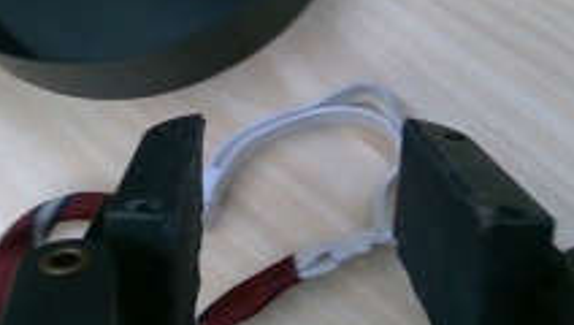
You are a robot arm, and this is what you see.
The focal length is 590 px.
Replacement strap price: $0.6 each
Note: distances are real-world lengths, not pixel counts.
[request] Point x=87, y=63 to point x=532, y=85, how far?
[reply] ~5 in
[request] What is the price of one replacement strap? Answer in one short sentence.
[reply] One replacement strap costs $0.6.
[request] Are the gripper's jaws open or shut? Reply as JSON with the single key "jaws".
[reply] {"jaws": "open"}
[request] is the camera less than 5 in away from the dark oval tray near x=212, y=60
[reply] nope
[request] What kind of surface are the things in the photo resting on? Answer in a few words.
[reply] A light wood-grain surface
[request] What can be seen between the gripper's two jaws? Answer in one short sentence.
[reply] A looped pale strap joined to a dark red band is between the jaws.
